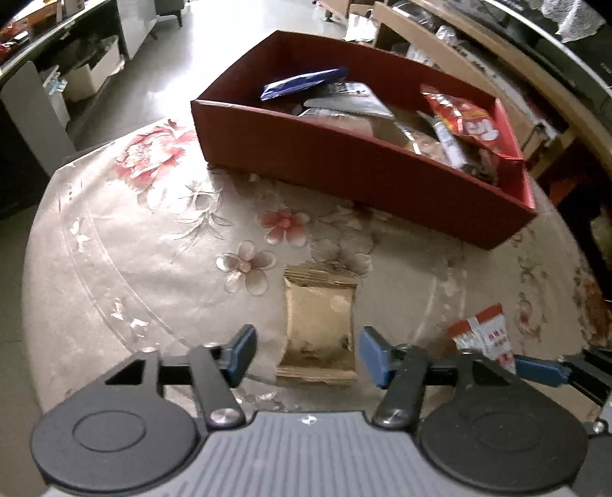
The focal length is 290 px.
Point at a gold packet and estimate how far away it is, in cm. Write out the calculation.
Pixel: (319, 296)
Edges: (287, 321), (352, 326)
Span in the image = √((352 - 287)² + (326 - 321)²) = 65 px
Actual span ≈ 4.1 cm
Depth = focal length × actual span / span in the image = 290 × 4.1 / 65 = 18.3 cm
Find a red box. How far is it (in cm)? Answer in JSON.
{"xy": [370, 171], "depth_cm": 18.8}
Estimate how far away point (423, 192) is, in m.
0.189
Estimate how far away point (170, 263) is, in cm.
19.0
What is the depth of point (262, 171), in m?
0.220
